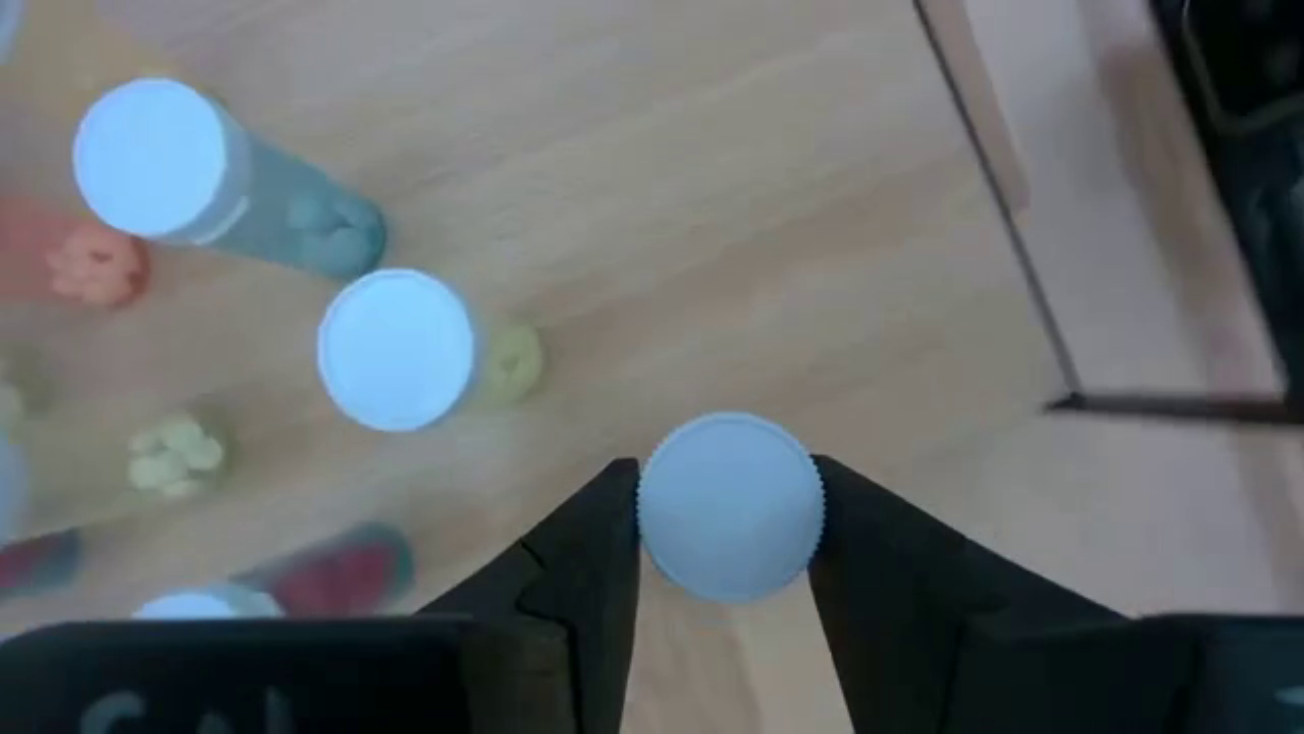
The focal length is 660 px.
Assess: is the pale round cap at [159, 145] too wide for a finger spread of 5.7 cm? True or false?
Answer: false
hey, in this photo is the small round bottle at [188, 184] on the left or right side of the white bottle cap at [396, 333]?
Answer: left
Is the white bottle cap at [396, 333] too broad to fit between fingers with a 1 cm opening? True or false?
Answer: true
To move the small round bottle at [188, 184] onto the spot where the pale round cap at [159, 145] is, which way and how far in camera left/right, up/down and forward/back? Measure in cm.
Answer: left by 0.4 cm, up by 0.6 cm, back by 0.0 cm
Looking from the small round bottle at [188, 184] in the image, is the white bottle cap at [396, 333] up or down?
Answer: down
